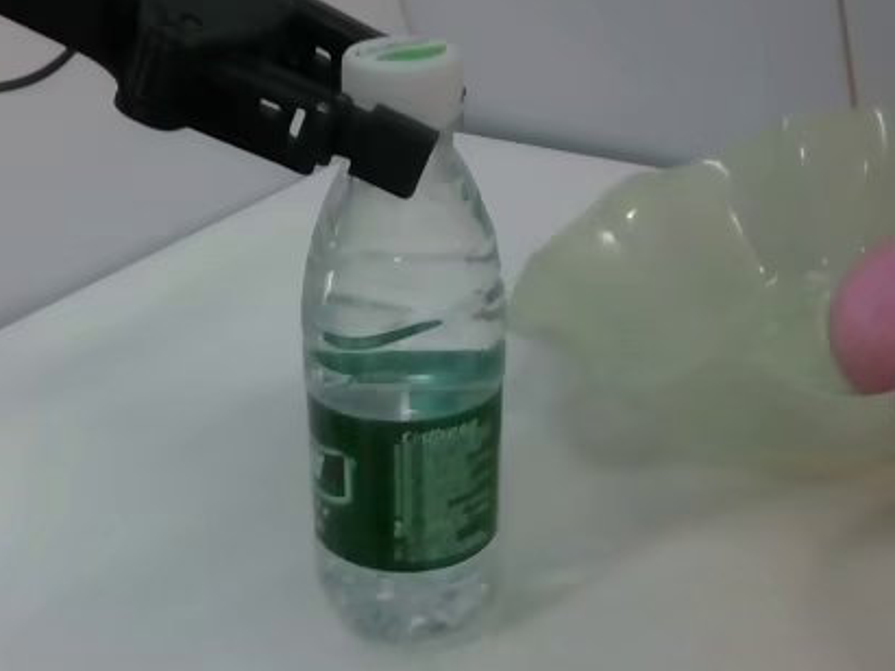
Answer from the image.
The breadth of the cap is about 3.2 cm.
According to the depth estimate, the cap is 33.6 cm from the camera.
